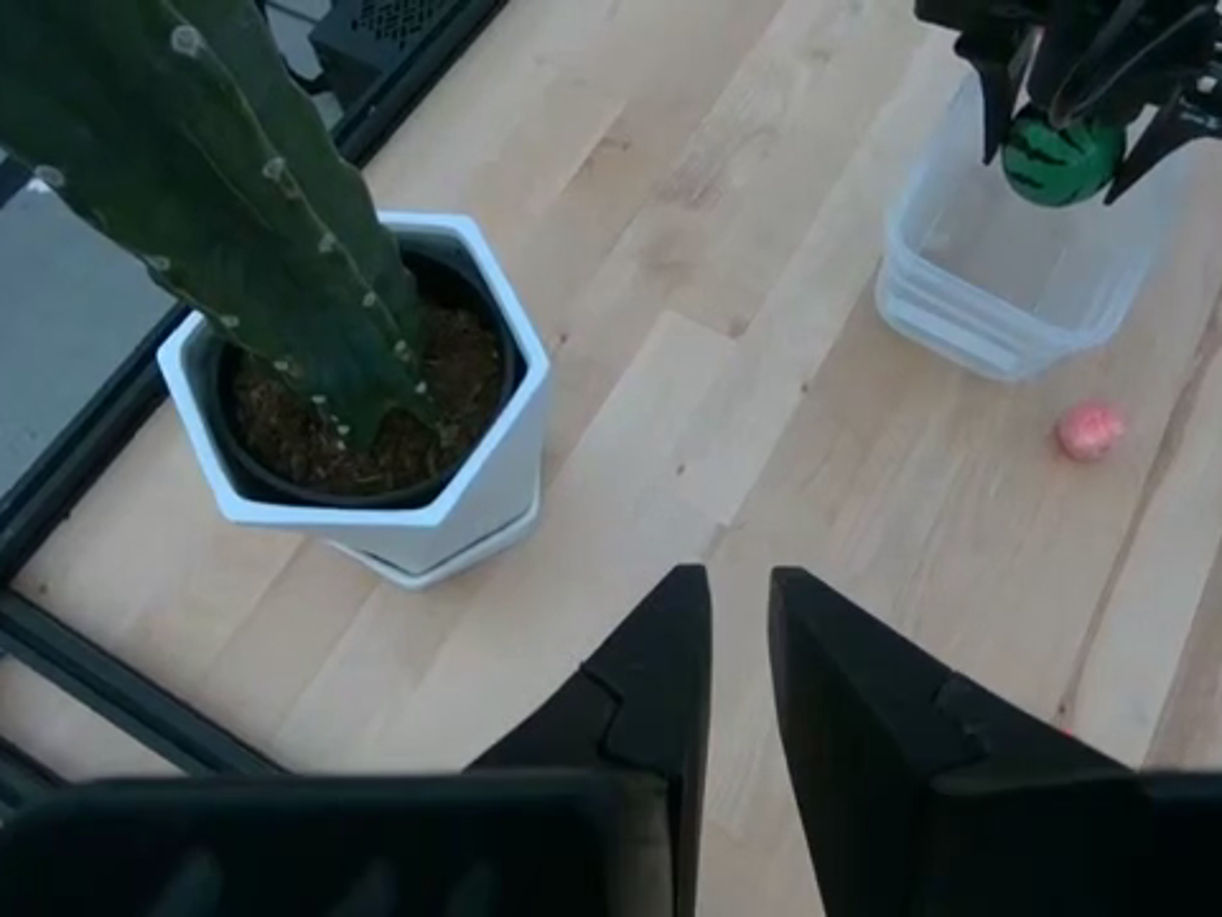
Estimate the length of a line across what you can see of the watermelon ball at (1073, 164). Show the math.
Actual span ≈ 5.6 cm
Edge pixels: (1003, 148), (1112, 174)
Span in pixels = √((1112 − 1003)² + (174 − 148)²) = 112 px
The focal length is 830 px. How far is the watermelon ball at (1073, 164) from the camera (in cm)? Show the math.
Depth = focal length × actual span / span in pixels = 830 × 5.6 / 112 = 41.5 cm
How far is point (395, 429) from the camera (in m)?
0.312
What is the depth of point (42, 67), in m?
0.143
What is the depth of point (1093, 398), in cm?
46.4
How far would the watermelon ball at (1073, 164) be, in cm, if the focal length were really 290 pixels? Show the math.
Depth = focal length × actual span / span in pixels = 290 × 5.6 / 112 = 14.5 cm
